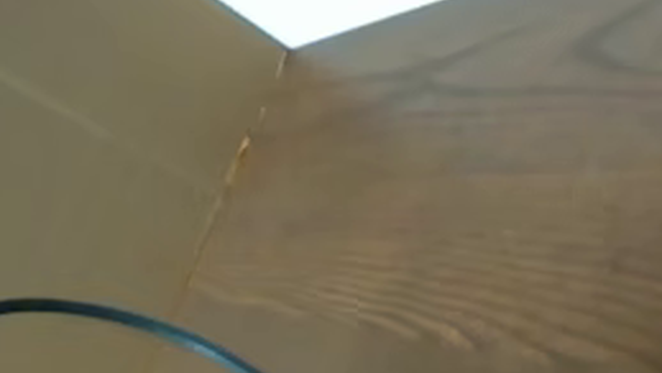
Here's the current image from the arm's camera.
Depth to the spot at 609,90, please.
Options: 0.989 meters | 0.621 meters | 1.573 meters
0.621 meters

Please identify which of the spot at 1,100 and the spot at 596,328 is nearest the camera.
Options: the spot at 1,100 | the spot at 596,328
the spot at 596,328

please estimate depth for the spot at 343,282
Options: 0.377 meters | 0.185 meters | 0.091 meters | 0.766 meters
0.766 meters

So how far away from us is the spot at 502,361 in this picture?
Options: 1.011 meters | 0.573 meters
0.573 meters

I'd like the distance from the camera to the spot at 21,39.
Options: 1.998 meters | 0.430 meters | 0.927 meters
0.927 meters

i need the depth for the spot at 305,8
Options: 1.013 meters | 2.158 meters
1.013 meters

